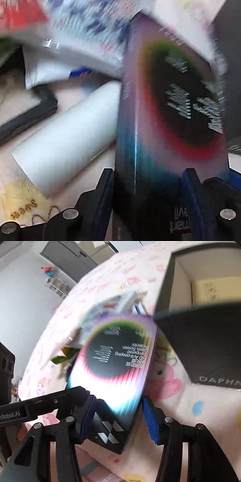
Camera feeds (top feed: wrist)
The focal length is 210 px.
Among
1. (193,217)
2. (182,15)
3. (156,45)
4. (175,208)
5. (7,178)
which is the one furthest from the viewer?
(182,15)

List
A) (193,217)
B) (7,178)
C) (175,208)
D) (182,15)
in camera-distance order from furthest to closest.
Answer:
(182,15), (7,178), (175,208), (193,217)

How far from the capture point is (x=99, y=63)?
0.519 ft

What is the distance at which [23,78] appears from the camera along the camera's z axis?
6.72 inches

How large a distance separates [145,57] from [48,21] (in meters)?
0.080

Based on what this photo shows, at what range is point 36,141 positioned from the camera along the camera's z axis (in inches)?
5.16

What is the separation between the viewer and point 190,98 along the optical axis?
16.0cm

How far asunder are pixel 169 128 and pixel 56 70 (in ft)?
0.321

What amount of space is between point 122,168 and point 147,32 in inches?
4.41

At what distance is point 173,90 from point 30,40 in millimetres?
114

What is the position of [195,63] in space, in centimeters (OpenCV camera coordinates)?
(6.9, -5.4, 18.4)

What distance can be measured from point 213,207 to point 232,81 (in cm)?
19.4

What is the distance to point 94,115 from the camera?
6.02 inches

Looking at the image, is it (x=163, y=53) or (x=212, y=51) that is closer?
(x=163, y=53)

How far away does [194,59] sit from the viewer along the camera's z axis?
0.187 metres

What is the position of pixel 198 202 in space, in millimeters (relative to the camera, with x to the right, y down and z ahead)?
(34, 37, 86)

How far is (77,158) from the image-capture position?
0.470 feet

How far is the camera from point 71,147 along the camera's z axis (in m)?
0.139

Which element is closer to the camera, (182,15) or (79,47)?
(79,47)

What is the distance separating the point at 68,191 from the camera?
154 millimetres

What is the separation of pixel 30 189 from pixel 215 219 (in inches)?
5.00

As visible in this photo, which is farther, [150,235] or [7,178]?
[7,178]

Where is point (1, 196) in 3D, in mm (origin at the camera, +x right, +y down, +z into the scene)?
(-89, 55, 132)
